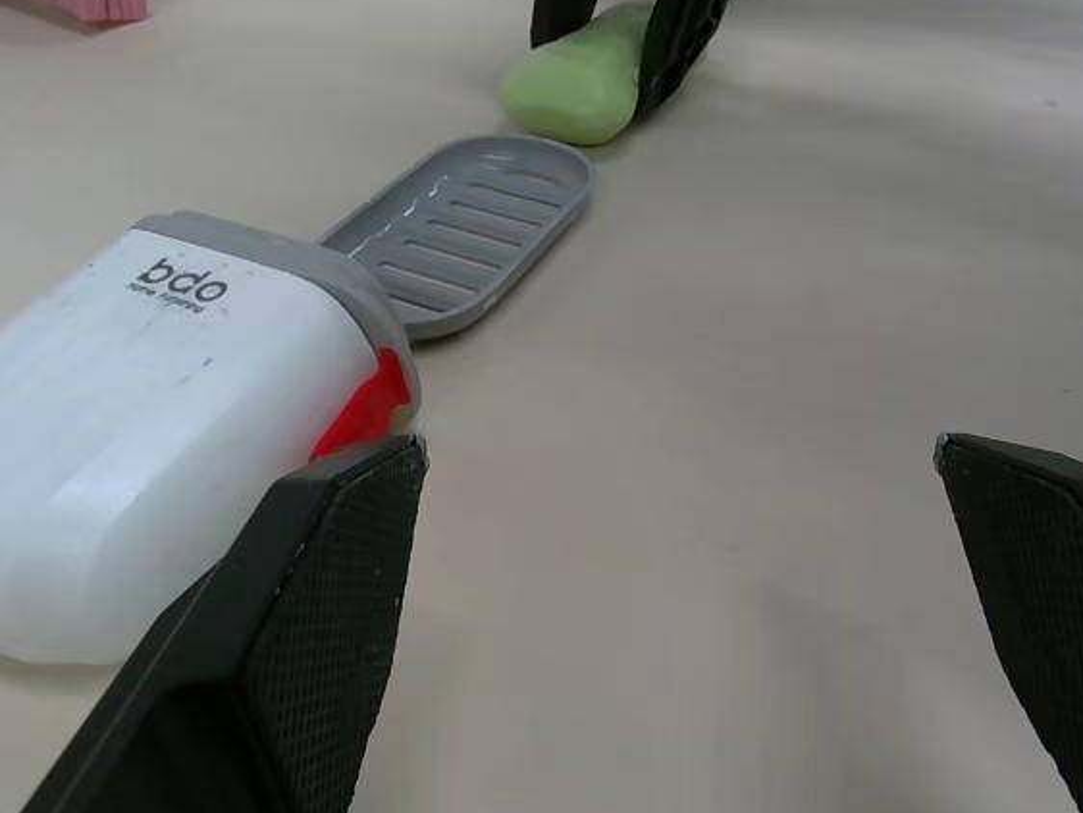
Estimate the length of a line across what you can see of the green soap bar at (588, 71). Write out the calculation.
True size ≈ 4.1 cm
Edges: (521, 62), (637, 79)
Apparent size = √((637 − 521)² + (79 − 62)²) = 117 px
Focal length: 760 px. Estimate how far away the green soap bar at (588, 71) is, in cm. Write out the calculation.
Depth = focal length × true size / apparent size = 760 × 4.1 / 117 = 26.6 cm
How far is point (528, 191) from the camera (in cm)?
23.7
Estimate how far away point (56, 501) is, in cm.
11.2
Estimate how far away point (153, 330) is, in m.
0.134
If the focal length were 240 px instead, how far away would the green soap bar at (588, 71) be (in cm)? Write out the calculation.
Depth = focal length × true size / apparent size = 240 × 4.1 / 117 = 8.4 cm
